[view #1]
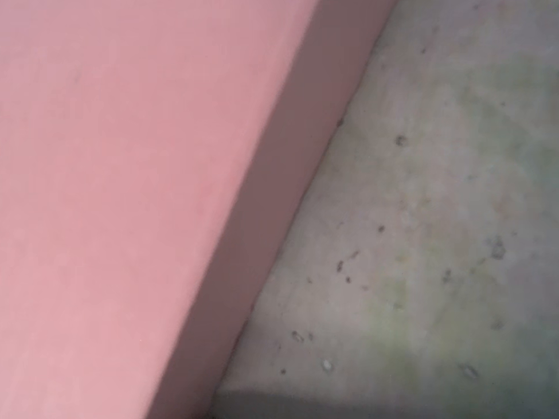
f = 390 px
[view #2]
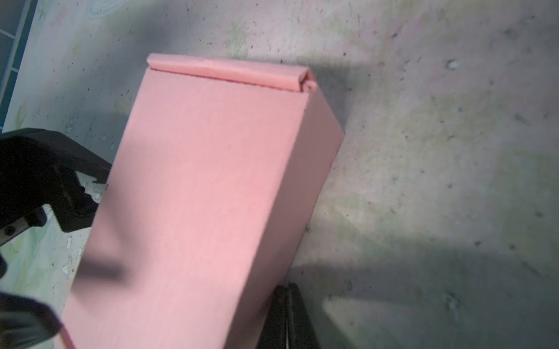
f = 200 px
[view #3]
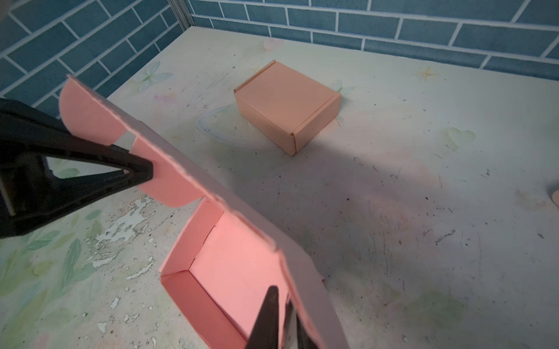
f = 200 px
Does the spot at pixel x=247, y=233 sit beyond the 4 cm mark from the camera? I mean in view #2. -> Yes.
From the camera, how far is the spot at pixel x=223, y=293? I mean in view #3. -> 21.3 cm.
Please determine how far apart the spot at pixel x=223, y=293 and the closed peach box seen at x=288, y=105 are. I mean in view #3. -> 25.4 cm.
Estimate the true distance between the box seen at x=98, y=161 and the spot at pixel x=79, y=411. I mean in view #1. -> 4.4 cm.
